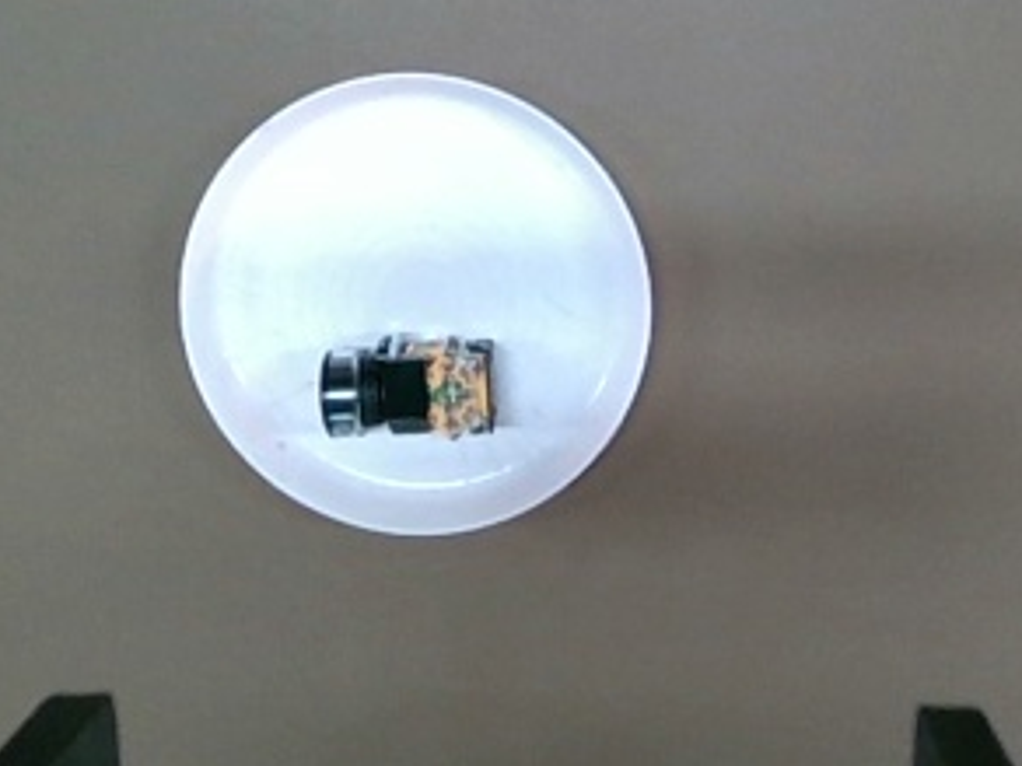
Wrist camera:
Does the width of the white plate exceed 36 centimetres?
Nope
